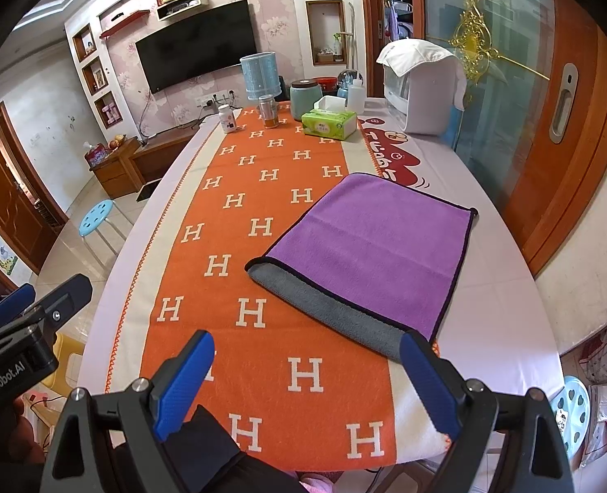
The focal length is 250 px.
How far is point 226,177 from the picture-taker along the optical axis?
598 millimetres

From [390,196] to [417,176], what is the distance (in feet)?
0.403

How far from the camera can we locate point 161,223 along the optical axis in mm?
518

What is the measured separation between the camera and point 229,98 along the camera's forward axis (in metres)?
1.987

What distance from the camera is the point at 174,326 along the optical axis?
346 millimetres

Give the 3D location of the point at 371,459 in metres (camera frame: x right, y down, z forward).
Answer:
(0.078, 0.244, 0.202)

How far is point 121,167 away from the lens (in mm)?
1898

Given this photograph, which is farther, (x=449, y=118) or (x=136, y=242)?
(x=449, y=118)

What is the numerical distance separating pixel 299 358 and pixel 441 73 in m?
0.741

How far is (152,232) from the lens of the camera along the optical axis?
503mm

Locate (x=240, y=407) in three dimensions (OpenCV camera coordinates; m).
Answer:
(-0.081, 0.202, 0.262)

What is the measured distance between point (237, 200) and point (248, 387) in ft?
1.247

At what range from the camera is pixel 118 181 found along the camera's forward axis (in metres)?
2.013

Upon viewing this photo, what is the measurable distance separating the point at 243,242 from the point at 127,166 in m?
2.352

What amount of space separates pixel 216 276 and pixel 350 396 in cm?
28.1

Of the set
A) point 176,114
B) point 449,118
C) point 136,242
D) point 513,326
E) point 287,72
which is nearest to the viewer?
point 513,326

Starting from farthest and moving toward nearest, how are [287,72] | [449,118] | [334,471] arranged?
[287,72] → [449,118] → [334,471]

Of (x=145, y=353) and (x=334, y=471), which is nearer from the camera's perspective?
(x=334, y=471)

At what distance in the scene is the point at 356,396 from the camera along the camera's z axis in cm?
25.9

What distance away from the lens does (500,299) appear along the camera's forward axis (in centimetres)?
30.8

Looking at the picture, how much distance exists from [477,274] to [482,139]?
45.6cm

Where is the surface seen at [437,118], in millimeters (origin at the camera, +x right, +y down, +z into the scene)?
(391, -387, 594)

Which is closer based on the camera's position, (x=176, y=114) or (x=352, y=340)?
(x=352, y=340)
